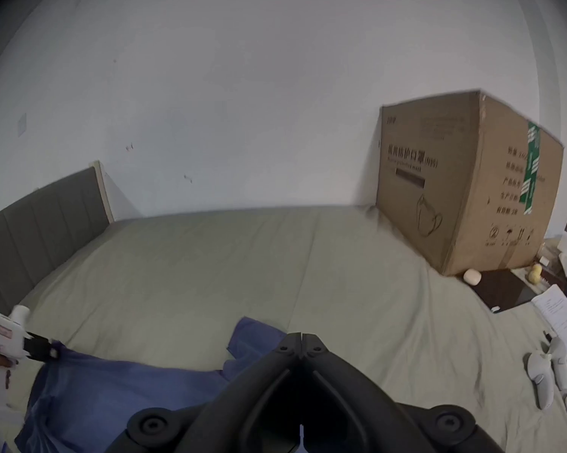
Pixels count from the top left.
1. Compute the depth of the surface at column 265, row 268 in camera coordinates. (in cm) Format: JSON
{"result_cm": 55.3}
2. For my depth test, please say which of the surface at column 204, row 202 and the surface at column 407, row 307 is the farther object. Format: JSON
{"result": "surface at column 204, row 202"}
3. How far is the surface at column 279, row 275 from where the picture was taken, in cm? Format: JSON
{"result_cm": 52.5}
